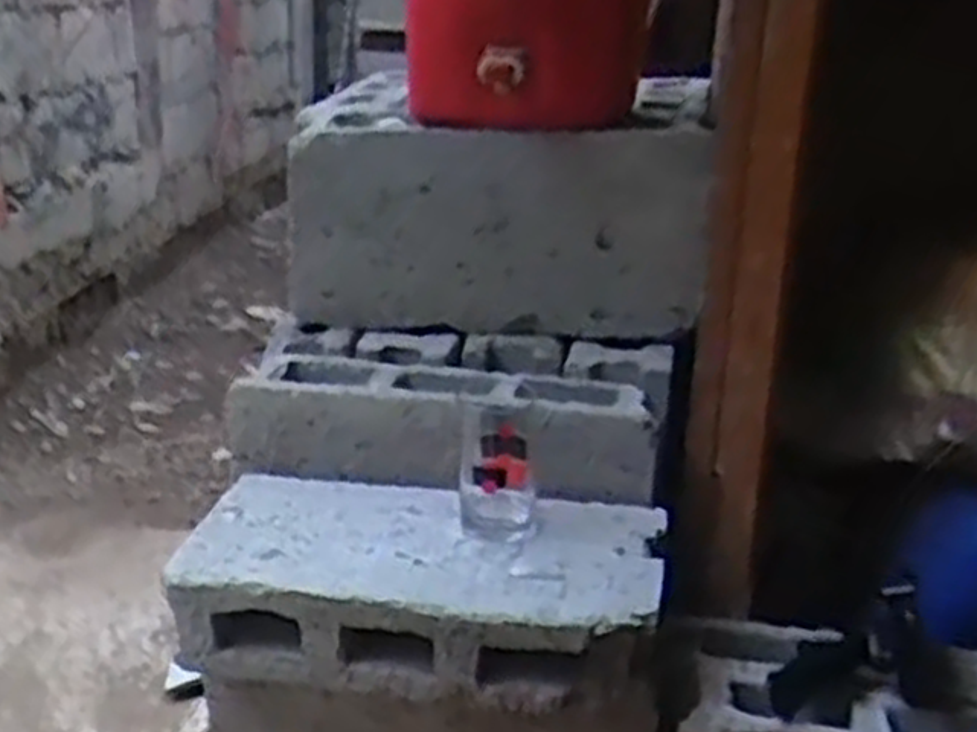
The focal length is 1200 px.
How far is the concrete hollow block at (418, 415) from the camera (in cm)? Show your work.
Endpoints: (230, 387), (665, 424)
Physical span ~ 41.7 cm
Span in the image = sqrt((665 - 230)**2 + (424 - 387)**2) = 437 px
Distance from the camera = focal length * physical span / span in the image = 1200 * 41.7 / 437 = 114.5 cm
